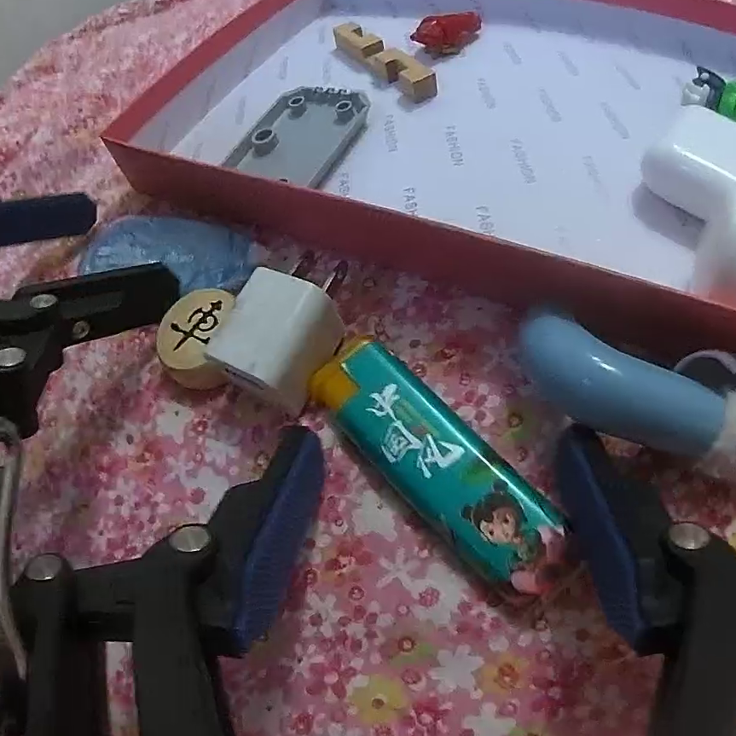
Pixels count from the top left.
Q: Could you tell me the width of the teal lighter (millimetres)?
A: 23 millimetres
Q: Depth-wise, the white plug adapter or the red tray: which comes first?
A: the white plug adapter
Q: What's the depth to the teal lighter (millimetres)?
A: 115 millimetres
